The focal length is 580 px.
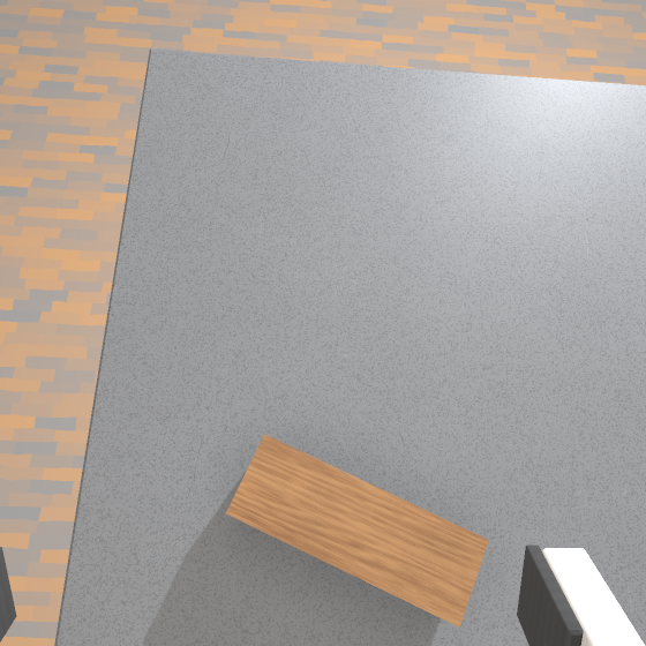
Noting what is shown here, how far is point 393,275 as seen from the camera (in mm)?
410

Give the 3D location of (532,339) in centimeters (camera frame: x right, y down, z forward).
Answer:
(14.5, 1.2, 40.1)

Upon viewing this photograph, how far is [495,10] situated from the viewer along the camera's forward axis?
5.526 feet

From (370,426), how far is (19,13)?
5.688ft

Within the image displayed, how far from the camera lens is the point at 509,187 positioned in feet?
1.438

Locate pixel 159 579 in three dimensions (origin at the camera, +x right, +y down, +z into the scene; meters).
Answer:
(-0.096, 0.150, 0.340)

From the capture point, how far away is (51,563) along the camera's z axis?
1161 mm

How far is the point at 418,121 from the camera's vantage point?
0.452 m

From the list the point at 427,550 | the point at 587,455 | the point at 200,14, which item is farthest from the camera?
the point at 200,14

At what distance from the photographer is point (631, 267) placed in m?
0.424

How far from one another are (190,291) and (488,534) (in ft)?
0.817

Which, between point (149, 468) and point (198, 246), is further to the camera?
point (198, 246)

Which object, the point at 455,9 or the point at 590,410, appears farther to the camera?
the point at 455,9

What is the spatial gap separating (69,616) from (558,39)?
1.850 metres

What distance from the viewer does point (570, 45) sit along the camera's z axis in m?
1.661

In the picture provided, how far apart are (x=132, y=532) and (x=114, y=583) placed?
0.029 m

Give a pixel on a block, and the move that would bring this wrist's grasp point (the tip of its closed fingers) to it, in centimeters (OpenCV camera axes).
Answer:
(360,528), offset (3.1, 6.9, 22.0)

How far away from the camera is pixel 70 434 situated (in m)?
1.241
